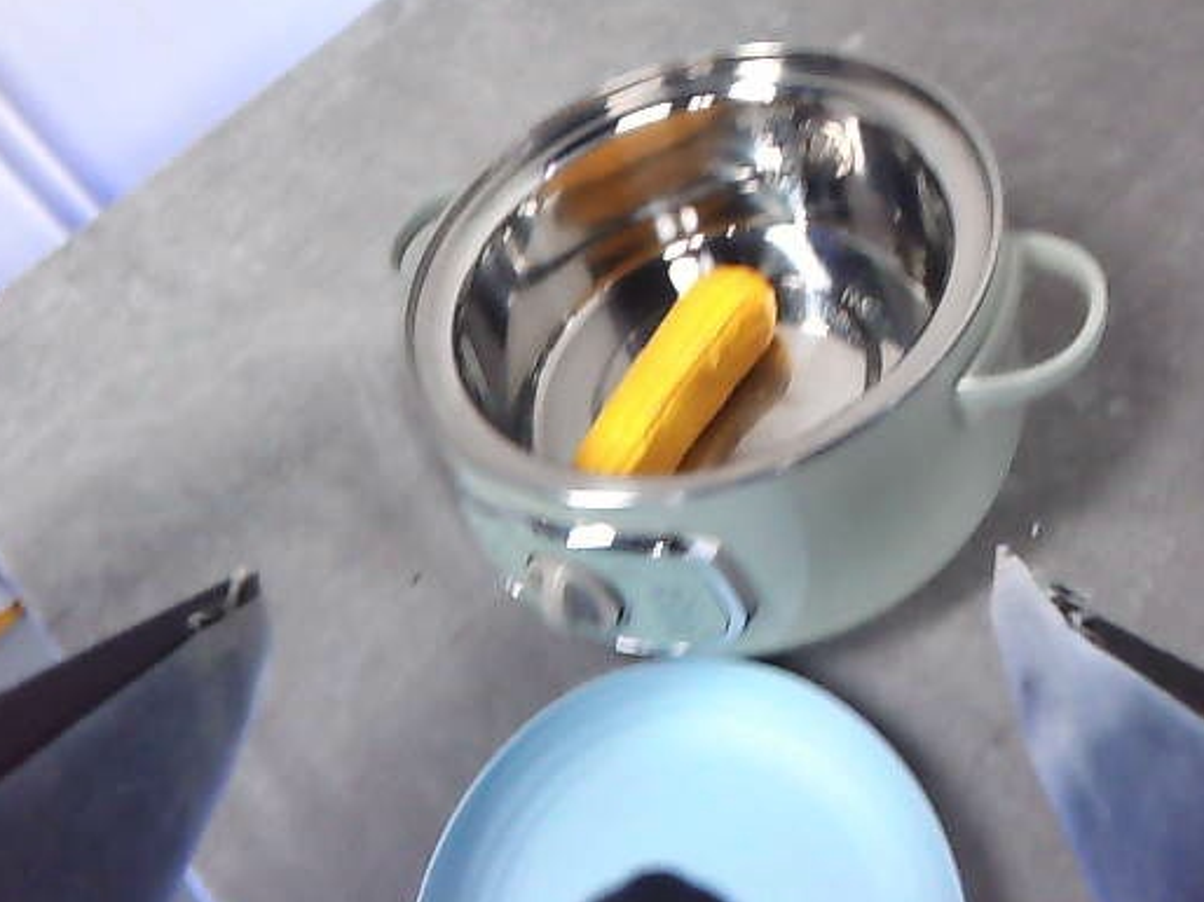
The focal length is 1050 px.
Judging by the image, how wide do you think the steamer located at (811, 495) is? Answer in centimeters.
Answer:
23.8 cm
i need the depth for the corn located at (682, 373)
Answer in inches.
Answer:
17.4 in
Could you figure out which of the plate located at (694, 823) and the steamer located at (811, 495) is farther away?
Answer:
The plate
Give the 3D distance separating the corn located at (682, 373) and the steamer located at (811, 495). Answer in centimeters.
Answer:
11.1 cm
